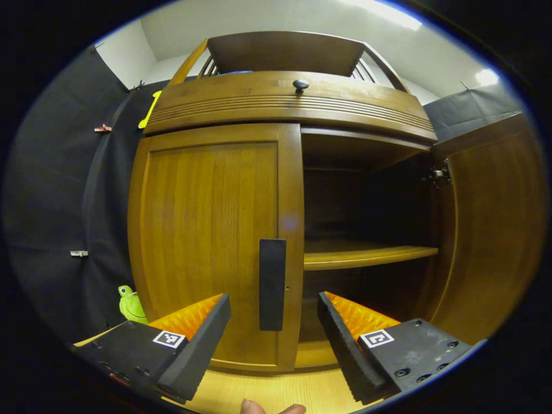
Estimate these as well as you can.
Say how far the point at <151, 177> is from the point at <282, 247>. Give it in cm. No need to be exact.
23 cm
How far is the point at <148, 178> from me, looking through this camera, in cm? No need to be exact.
24 cm
From the camera's viewpoint, is the point at <223, 325> closer in than the point at <299, 155>? (Y/N)
Y
distance camera the point at <151, 177>
Give it in cm. No need to be exact.
24 cm
closer one? the point at <282, 121> / the point at <282, 247>
the point at <282, 247>
Estimate the distance that separates the point at <148, 178> and the point at <223, 325>. Give it in cm. No need to be exact.
26 cm
what is distance of the point at <204, 79> to the camera
Give it in cm. No need to be exact.
27 cm
distance from the point at <299, 155> to the point at <282, 121>, in cm? No need to be exact.
8 cm
